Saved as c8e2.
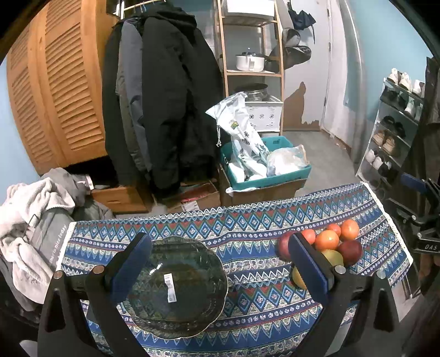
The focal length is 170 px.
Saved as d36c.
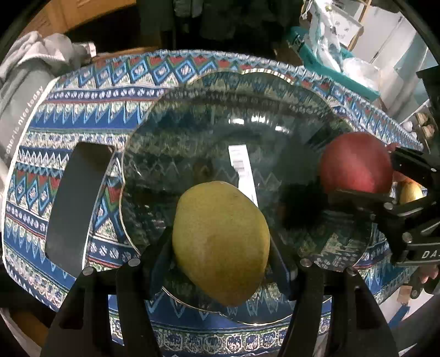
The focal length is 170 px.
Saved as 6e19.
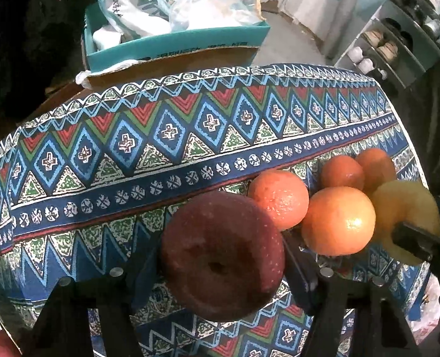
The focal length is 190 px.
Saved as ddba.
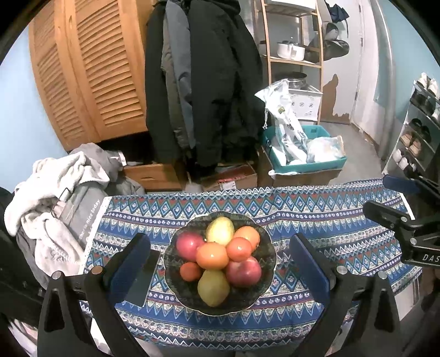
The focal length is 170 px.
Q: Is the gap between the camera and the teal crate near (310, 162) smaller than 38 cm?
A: No
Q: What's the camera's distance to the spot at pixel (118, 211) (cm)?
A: 44.5 cm
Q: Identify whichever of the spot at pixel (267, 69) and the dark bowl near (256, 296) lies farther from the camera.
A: The spot at pixel (267, 69)
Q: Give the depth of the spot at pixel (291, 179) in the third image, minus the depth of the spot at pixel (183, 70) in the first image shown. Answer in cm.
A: -34.7 cm
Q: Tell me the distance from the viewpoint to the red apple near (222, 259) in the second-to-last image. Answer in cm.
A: 8.1 cm
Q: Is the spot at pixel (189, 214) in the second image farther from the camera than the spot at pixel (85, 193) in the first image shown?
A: No
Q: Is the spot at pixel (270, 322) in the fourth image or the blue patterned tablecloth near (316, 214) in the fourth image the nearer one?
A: The spot at pixel (270, 322) in the fourth image
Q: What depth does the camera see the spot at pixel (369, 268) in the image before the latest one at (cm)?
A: 15.9 cm
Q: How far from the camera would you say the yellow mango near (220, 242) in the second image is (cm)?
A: 7.8 cm
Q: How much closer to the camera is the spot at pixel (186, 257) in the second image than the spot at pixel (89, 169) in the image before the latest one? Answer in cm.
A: 4.1 cm
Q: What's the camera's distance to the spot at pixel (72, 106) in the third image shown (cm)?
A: 12.4 cm
